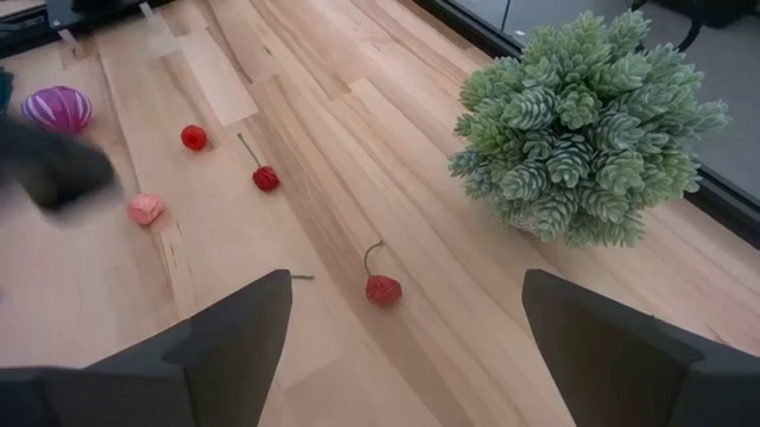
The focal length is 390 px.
Please state the horizontal and vertical adjustment that aligns the gripper's axis with the bushy plant at <582, 125>.
Right by 3.7 inches; up by 1.2 inches
Fingertips: closer than 10 inches to the green stem at <378, 243>? Return a boolean.
True
how far ahead of the gripper tips is the small red berry at <194, 135> along its axis
10.9 inches
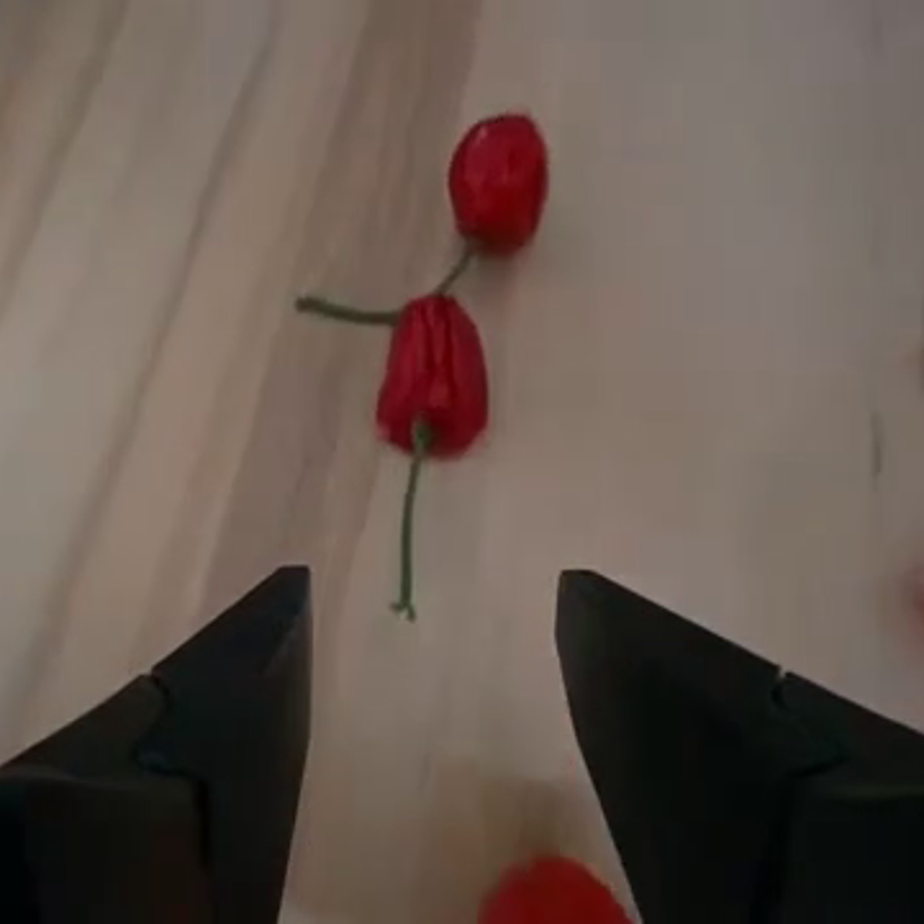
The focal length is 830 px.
Please state the horizontal and vertical adjustment that aligns the gripper's axis with the small red pepper at <499, 157>.
Right by 0.7 inches; up by 2.3 inches
Fingertips: closer than 4 inches to the green stem at <401, 604>? Return a boolean.
True
how far ahead of the gripper tips is the small red pepper at <499, 157> along its axis
3.0 inches
